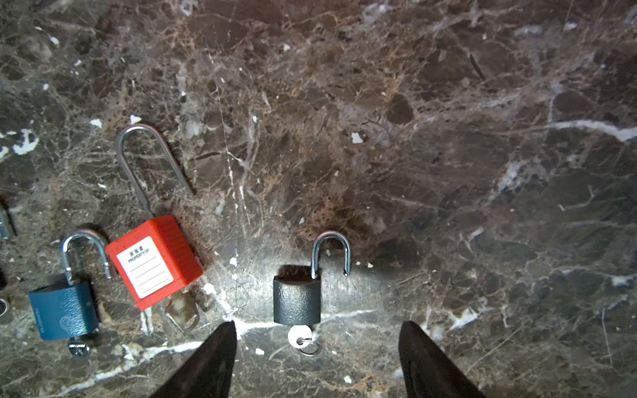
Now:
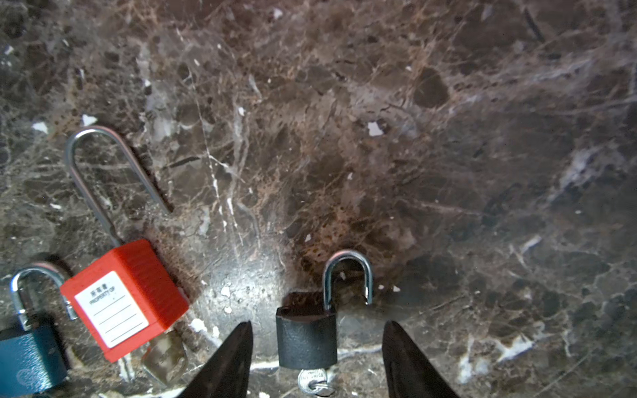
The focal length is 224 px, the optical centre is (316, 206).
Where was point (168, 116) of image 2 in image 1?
[197, 119]
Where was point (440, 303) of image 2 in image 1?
[404, 278]
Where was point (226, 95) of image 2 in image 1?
[243, 106]
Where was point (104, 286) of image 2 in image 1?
[140, 248]
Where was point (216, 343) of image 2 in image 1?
[222, 306]
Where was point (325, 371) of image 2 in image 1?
[311, 331]
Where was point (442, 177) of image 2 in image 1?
[407, 178]
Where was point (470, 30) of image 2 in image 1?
[430, 67]
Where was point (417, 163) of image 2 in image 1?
[388, 165]
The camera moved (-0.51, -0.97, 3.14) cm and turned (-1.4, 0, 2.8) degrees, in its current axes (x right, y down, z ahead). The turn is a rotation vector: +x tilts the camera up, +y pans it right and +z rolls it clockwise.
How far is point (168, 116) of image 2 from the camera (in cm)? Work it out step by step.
Same point in image 1: (197, 119)
Lens distortion: small
With the camera's turn undone = (197, 119) rotated by (1.4, 0, -2.8) degrees = (192, 119)
Parallax in x = 192 - 168 = 24 px
Pixels from centre = 192 - 316 = -124 px
Depth = (focal length * move right - pixels from centre * move ahead) / parallax = (224 * (-0.51) - (-124) * 3.14) / 24 = (-114.24 - (-389.36)) / 24 = 275.12 / 24 = 11.5 cm
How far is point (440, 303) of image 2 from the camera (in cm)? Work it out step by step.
Same point in image 1: (404, 278)
Lens distortion: small
With the camera's turn undone = (404, 278) rotated by (1.4, 0, -2.8) degrees = (407, 268)
Parallax in y = 268 - 303 = -35 px
Pixels from centre = 268 - 206 = 62 px
Depth = (focal length * move down - pixels from centre * move ahead) / parallax = (224 * (-0.97) - 62 * 3.14) / (-35) = (-217.28 - 194.68) / (-35) = -411.96 / (-35) = 11.8 cm
